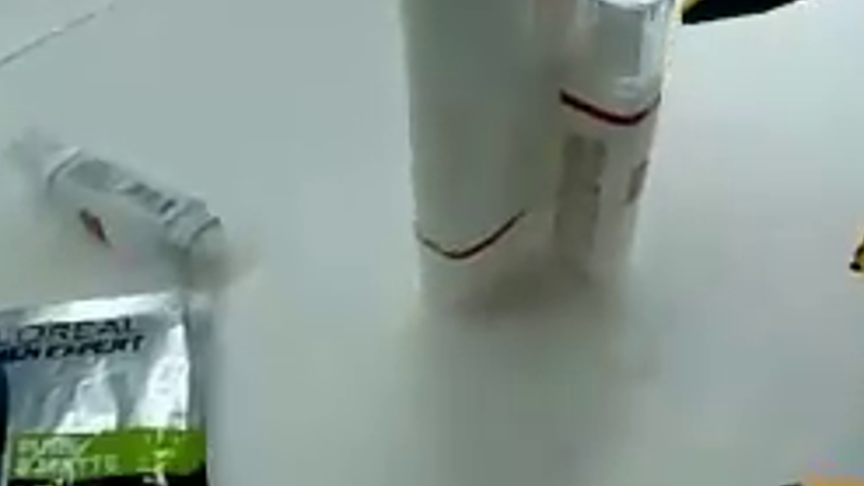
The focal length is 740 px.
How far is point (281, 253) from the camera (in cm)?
29.6
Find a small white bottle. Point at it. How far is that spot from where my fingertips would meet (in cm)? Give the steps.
Where the fingertips would meet: pixel (430, 448), depth ≈ 12.4 cm
Small white bottle: pixel (613, 82), depth ≈ 22.5 cm
Forward = object depth − fingertip depth = 22.5 − 12.4 = 10.1 cm
Right of the fingertips ≈ 5.5 cm
Down from the fingertips ≈ -7.5 cm
Straight-line distance = √(forward² + right² + down²) = √(10.1² + 5.5² + (-7.5)²) = 13.7 cm
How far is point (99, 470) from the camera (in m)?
0.208
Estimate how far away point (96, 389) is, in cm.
23.3
